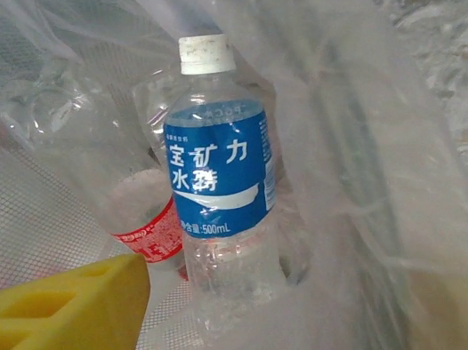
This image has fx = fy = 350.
Going from the top of the image toward the bottom, which do you get to later: the blue label at pixel x=221, y=165 or the white cap at pixel x=205, y=54? Answer in JSON. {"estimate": "the blue label"}
To photograph it on a seamless paper sweep, which of the blue label at pixel x=221, y=165 or the white cap at pixel x=205, y=54 would need the longer sheet? Answer in JSON. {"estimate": "the blue label"}
Set down on a tray, which would leave more free space on it, the blue label at pixel x=221, y=165 or the white cap at pixel x=205, y=54? Answer in JSON. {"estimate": "the white cap"}
